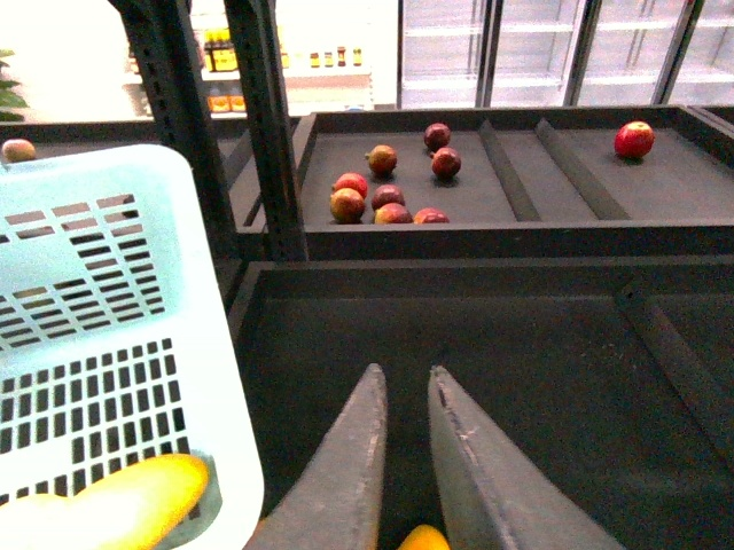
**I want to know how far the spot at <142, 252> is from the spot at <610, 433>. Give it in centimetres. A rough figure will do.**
60 cm

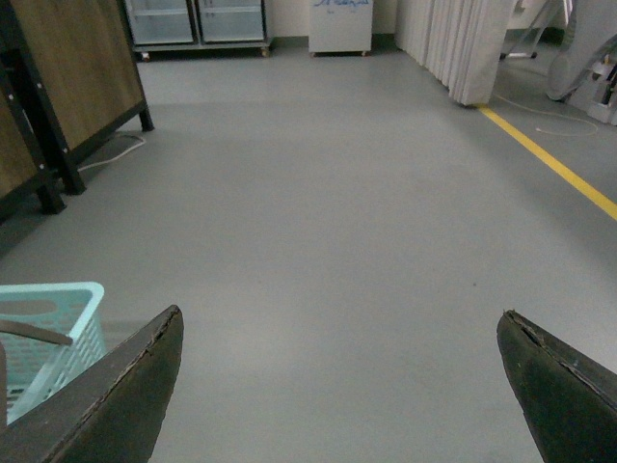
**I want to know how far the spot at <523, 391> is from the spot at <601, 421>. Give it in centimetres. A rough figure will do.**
2 cm

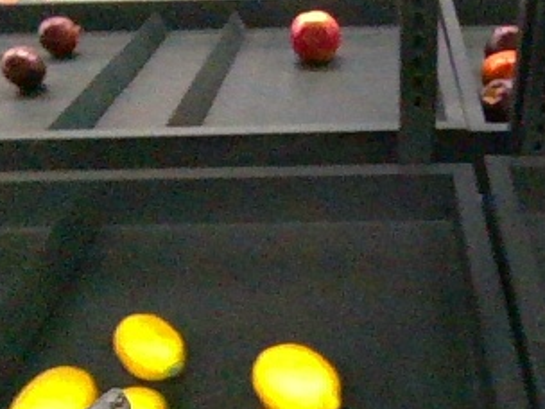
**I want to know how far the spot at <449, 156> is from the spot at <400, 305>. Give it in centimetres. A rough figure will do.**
27 cm

